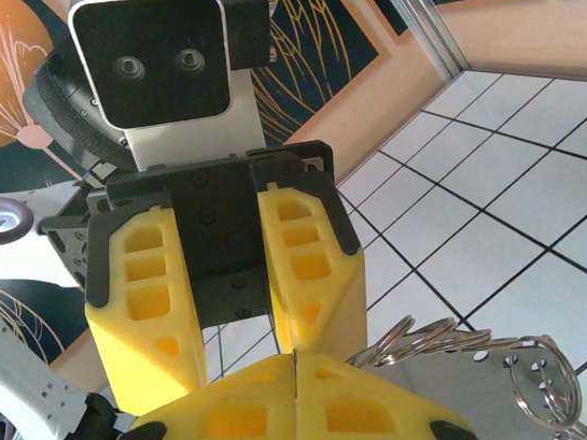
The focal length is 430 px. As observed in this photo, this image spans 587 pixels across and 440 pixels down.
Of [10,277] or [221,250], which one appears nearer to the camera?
[221,250]

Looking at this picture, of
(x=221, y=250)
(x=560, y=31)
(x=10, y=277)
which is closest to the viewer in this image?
(x=221, y=250)

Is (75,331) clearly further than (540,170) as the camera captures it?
Yes

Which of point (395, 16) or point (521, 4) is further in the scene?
point (395, 16)

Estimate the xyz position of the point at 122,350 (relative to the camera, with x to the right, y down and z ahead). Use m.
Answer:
(-0.041, 0.032, 0.102)

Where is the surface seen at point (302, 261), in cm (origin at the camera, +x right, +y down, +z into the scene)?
(0.2, 1.2, 12.1)

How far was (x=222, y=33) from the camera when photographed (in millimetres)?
131

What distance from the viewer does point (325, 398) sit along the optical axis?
70 millimetres

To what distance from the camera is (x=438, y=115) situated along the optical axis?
0.688 metres

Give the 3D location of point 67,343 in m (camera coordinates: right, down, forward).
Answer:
(-0.449, 0.246, 0.832)

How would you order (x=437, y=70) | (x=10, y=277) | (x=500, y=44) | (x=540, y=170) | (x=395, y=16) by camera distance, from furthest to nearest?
(x=437, y=70) → (x=395, y=16) → (x=500, y=44) → (x=540, y=170) → (x=10, y=277)

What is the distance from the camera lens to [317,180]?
0.480 ft

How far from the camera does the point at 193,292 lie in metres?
0.167

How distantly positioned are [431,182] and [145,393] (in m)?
0.536

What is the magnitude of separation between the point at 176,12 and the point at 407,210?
1.617 ft

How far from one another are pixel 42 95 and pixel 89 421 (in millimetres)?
467

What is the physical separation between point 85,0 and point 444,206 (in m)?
0.483

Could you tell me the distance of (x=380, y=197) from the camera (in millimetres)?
642

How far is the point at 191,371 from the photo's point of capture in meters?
0.097

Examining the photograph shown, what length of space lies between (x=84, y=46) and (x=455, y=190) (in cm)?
48.9

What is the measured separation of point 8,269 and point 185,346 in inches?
9.76

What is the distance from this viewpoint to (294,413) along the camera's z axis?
6.6cm

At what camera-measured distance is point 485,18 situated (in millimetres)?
618
